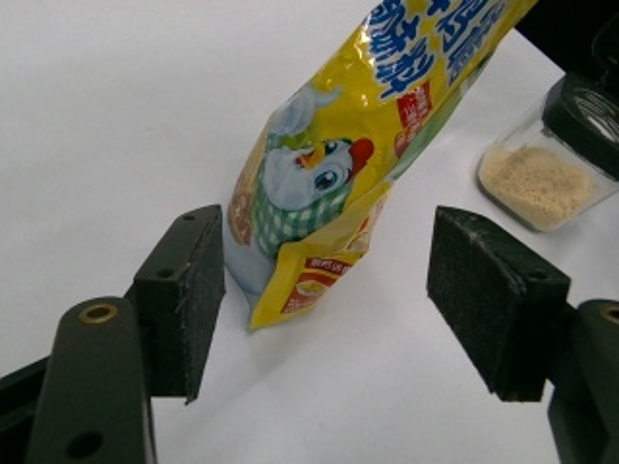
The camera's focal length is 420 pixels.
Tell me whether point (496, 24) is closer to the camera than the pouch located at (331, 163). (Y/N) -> Y
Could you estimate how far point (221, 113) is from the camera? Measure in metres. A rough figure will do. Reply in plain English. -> From the lens, point (221, 113) is about 0.26m away.
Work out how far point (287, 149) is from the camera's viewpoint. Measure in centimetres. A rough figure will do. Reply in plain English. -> In camera coordinates, point (287, 149) has a depth of 16cm.
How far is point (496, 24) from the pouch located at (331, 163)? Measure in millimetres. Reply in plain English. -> The 3D distance between point (496, 24) and the pouch located at (331, 163) comes to 62mm.
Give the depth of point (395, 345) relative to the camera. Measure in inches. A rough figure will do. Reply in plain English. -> Relative to the camera, point (395, 345) sits at a depth of 9in.
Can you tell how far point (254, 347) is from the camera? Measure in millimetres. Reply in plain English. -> In camera coordinates, point (254, 347) has a depth of 188mm.
